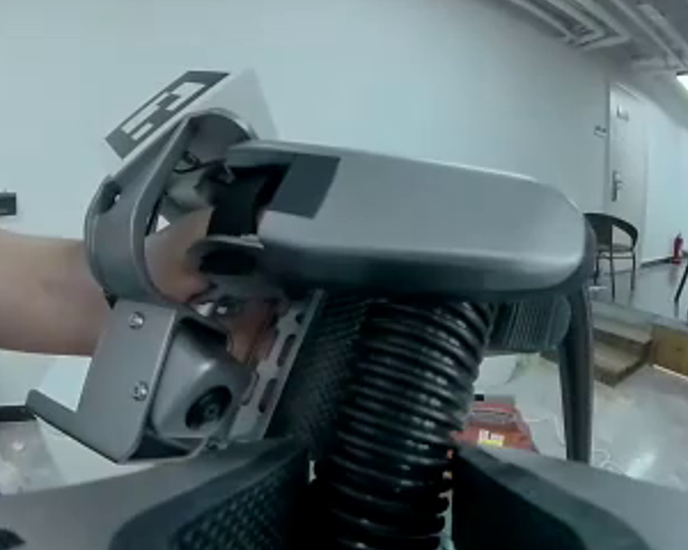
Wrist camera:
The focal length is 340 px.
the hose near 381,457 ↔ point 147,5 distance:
2.077 m
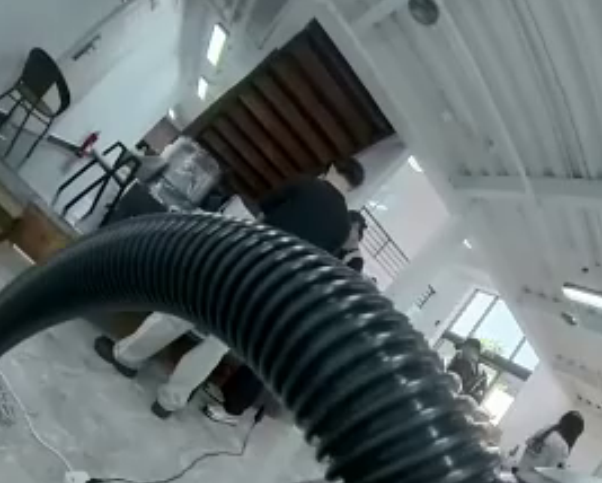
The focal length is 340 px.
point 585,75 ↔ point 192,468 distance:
2.967 m
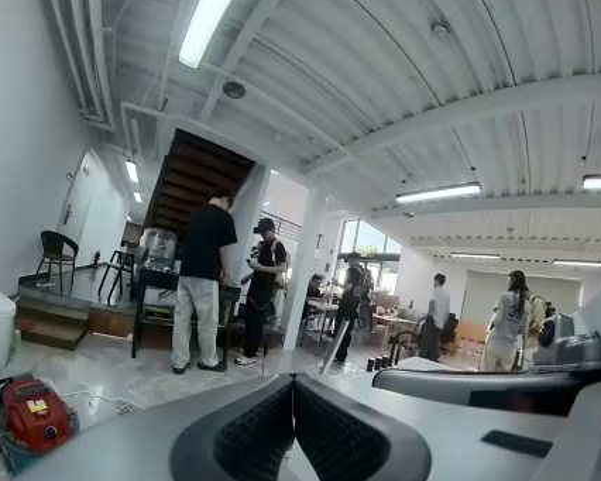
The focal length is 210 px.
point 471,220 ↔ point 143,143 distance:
6.024 m
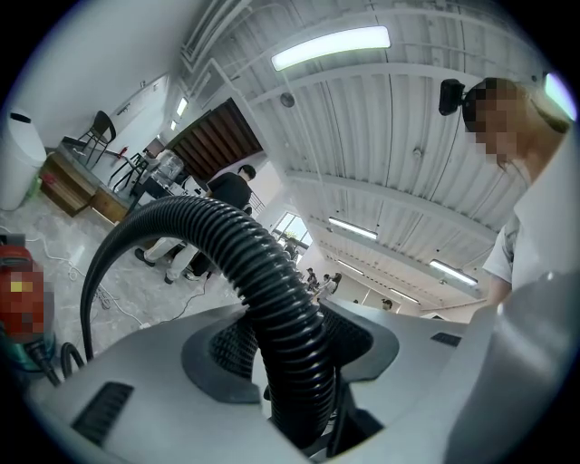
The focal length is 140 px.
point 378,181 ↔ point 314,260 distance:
4.305 m
